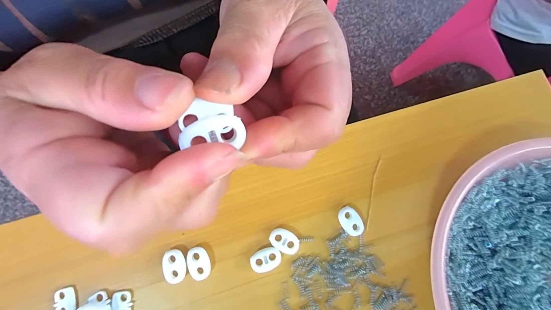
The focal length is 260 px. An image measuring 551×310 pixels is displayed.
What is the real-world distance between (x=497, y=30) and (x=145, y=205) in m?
0.673

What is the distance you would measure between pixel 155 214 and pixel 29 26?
0.140 meters

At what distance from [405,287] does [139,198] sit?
19.8cm

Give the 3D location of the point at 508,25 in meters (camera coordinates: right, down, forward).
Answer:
(0.423, -0.236, 0.466)

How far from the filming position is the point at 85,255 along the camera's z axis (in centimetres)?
18.8

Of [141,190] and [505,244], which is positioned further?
[505,244]

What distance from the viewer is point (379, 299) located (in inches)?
7.31

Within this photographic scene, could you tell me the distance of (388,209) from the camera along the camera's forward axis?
0.657 feet

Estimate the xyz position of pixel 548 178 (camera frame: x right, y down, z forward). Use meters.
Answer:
(0.197, 0.017, 0.185)

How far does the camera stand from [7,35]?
13.5 cm

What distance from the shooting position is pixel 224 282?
0.185 metres

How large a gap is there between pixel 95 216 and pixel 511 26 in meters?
0.660

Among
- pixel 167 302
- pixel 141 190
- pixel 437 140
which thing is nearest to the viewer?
pixel 141 190

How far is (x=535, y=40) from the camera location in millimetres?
429

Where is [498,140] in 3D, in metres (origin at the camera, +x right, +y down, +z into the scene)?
(0.183, -0.012, 0.210)

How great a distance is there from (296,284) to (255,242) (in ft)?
0.137

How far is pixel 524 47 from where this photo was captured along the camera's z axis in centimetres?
45.1

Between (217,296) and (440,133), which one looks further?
(440,133)

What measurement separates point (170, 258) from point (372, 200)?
0.513 ft

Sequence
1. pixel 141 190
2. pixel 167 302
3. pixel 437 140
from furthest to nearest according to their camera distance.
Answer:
pixel 437 140 > pixel 167 302 > pixel 141 190

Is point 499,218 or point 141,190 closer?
point 141,190

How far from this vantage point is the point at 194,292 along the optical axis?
182 mm

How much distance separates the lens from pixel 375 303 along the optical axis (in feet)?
0.607
